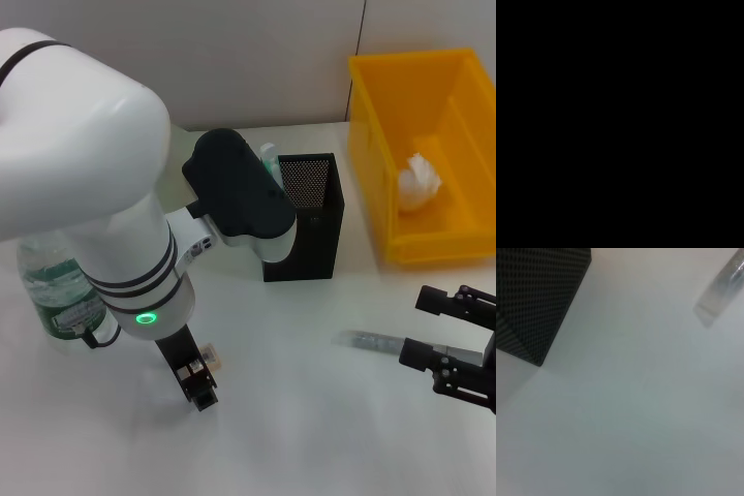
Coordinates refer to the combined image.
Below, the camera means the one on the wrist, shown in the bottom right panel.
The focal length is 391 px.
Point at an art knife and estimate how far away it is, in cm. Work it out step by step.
Pixel: (734, 277)
Endpoints: (719, 272), (740, 289)
Size in the image = √((740 − 719)² + (289 − 272)²) = 27 px
True size ≈ 1.5 cm
Depth = focal length × true size ÷ size in the image = 391 × 1.5 ÷ 27 = 21.7 cm
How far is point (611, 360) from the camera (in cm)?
21.7
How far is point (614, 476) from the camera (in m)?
0.20
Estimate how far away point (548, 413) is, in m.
0.21
